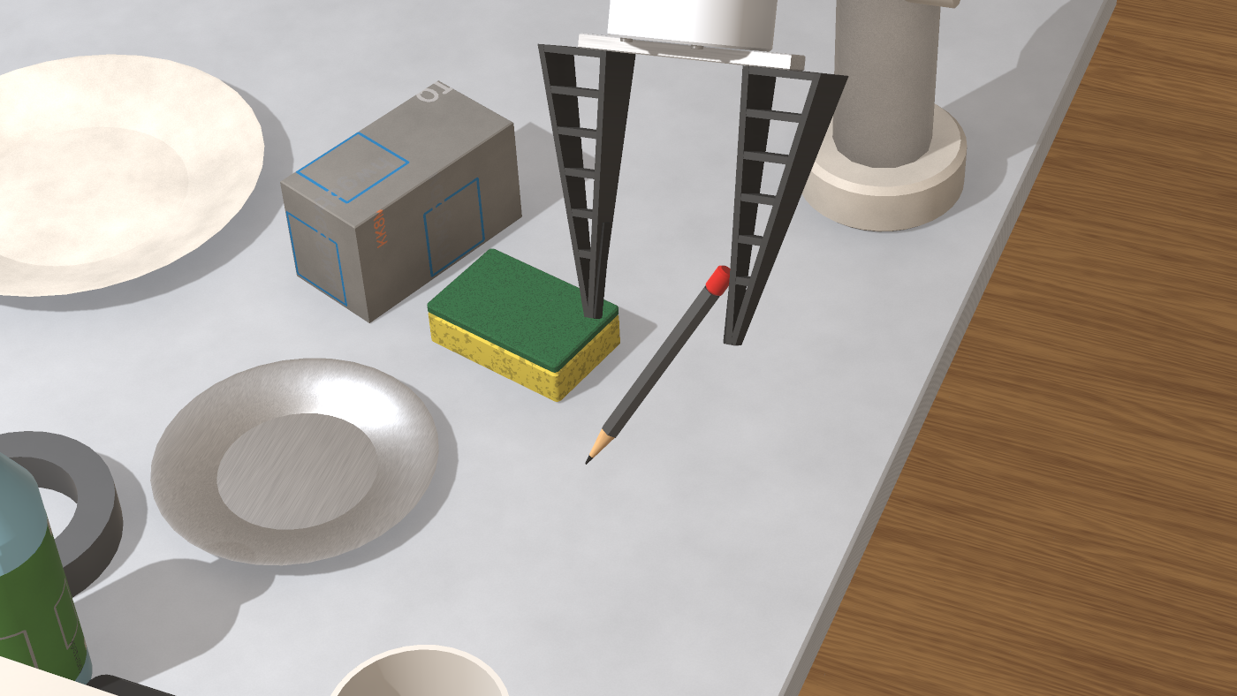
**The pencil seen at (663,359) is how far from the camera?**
3.1 feet

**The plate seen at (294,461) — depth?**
4.2 feet

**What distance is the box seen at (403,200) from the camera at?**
4.4 feet

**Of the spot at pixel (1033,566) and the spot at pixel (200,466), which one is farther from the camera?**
The spot at pixel (1033,566)

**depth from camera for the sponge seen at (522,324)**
4.3 feet

